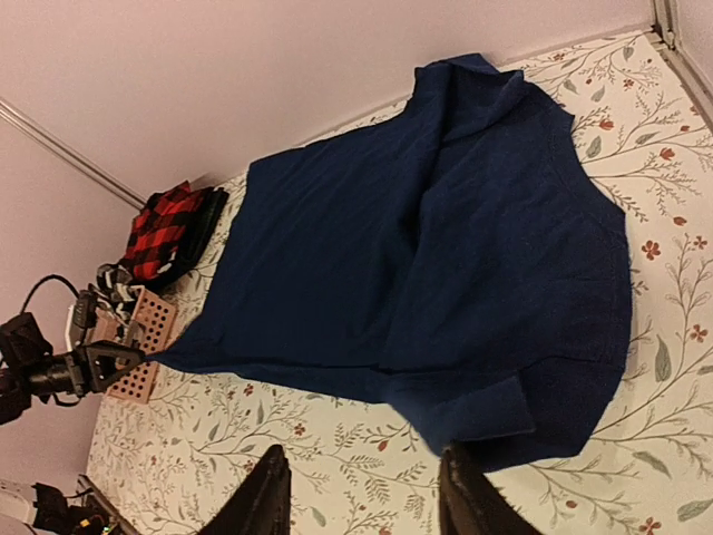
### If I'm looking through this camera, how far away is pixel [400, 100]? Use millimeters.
Approx. 545 mm.

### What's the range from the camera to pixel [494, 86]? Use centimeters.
Approx. 41.5 cm.

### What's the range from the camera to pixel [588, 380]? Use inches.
Approx. 9.1 in.

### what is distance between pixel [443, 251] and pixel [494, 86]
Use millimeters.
Approx. 231 mm.

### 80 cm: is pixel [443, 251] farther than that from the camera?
Nope.

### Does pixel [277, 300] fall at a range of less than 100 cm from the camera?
Yep.

